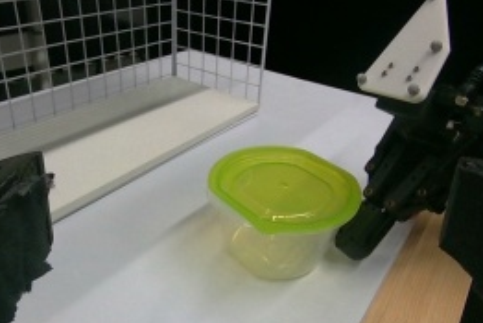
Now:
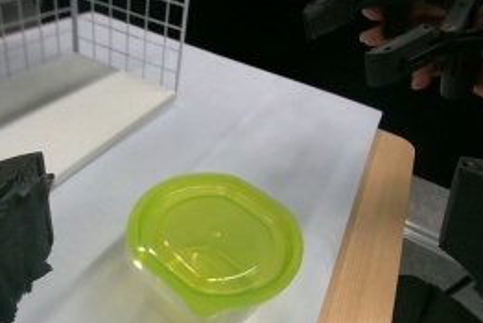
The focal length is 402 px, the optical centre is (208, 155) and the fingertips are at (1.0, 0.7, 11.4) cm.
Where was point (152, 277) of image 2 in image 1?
[226, 208]
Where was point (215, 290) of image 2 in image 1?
[282, 220]
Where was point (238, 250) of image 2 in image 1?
[304, 199]
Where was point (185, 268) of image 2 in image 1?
[256, 206]
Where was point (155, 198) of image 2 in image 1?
[232, 161]
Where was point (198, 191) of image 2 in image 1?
[269, 159]
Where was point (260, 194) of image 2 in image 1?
[324, 161]
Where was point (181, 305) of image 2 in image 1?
[250, 230]
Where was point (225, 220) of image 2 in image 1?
[292, 180]
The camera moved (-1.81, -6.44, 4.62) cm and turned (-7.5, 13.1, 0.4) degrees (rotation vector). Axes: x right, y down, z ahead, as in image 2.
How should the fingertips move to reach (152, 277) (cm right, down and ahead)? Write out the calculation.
In image 1: (226, 208)
Lens distortion: small
Without the rotation = (226, 208) rotated by (7.5, -13.1, -0.4) degrees = (134, 155)
Disparity in y = 155 - 277 = -122 px
Pixels from centre = 155 - 155 = 0 px
Depth = (focal length * move down - pixels from centre * move ahead) / disparity = (402 * (-6.44) - 0 * 4.62) / (-122) = (-2588.88 - 0) / (-122) = -2588.88 / (-122) = 21.2 cm
Right of the camera = (x - centre x) * depth / focal length = (152 - 208) * 21.2 / 402 = -3.0 cm
Down from the camera = (y - centre y) * depth / focal length = (277 - 155) * 21.2 / 402 = 6.4 cm
Offset = (right, down, depth) - fingertips = (-3.0, 6.4, 21.2) - (1.0, 0.7, 11.4) = (-4.0, 5.7, 9.8) cm
Would closing now pinch that exact spot? no
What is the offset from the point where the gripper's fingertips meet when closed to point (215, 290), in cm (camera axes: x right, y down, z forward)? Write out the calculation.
In image 1: (282, 220)
Lens distortion: small
Without the rotation = (282, 220) rotated by (7.5, -13.1, -0.4) degrees = (189, 166)
Disparity in y = 166 - 290 = -124 px
Pixels from centre = 166 - 155 = 11 px
Depth = (focal length * move down - pixels from centre * move ahead) / disparity = (402 * (-6.44) - 11 * 4.62) / (-124) = (-2588.88 - 50.82) / (-124) = -2639.7 / (-124) = 21.3 cm
Right of the camera = (x - centre x) * depth / focal length = (215 - 208) * 21.3 / 402 = 0.4 cm
Down from the camera = (y - centre y) * depth / focal length = (290 - 155) * 21.3 / 402 = 7.2 cm
Offset = (right, down, depth) - fingertips = (0.4, 7.2, 21.3) - (1.0, 0.7, 11.4) = (-0.6, 6.5, 9.9) cm
Would closing now pinch that exact spot? no
